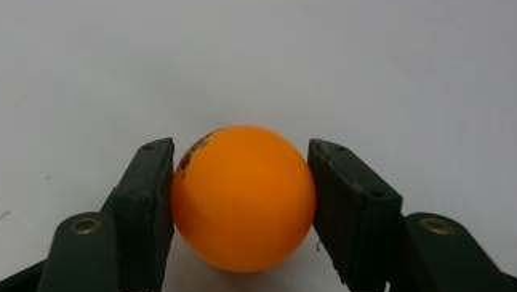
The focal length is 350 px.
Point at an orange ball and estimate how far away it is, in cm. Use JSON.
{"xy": [242, 194], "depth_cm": 7.3}
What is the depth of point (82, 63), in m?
0.15
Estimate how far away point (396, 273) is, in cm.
6.9
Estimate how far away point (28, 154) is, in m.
0.13
